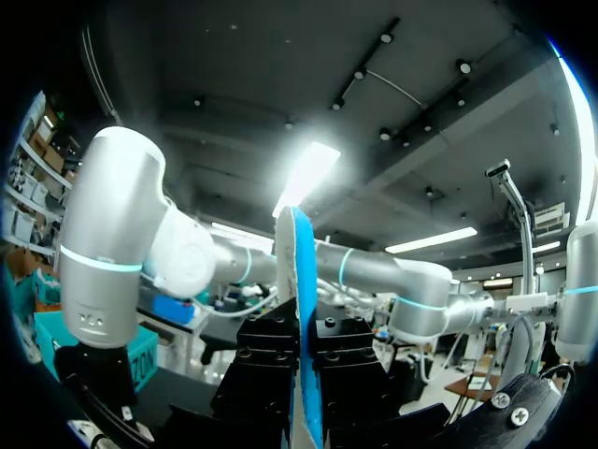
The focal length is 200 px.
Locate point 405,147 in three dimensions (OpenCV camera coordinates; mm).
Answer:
(1309, -1141, 2261)

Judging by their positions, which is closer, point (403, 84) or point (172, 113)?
point (403, 84)

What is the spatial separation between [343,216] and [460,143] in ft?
11.76

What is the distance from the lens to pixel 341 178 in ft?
12.07

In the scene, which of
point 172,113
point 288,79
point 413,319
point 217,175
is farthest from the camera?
point 217,175

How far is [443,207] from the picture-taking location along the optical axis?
388.0 centimetres

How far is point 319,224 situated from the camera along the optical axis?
5.46m

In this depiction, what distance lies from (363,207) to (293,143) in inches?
92.12

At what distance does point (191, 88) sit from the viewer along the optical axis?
1933 millimetres

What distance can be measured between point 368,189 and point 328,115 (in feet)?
4.96

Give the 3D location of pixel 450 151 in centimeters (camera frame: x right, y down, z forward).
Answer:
(218.0, -123.5, 224.7)

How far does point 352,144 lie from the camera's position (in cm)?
282.6

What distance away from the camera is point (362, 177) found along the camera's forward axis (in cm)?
337.3

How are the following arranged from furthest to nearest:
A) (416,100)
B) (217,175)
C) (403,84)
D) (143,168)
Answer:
(217,175) → (416,100) → (403,84) → (143,168)

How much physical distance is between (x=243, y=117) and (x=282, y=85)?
944mm

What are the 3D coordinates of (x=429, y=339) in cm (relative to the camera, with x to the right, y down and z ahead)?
(27.7, 24.5, 34.0)

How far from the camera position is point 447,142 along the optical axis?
1.71 m

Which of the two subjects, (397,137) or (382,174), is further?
(382,174)

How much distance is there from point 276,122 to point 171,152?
2.55m

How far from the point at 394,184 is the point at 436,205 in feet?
4.52

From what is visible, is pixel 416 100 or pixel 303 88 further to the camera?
pixel 303 88

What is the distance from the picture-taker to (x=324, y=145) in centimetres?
180.8

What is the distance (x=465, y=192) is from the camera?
9.954 feet
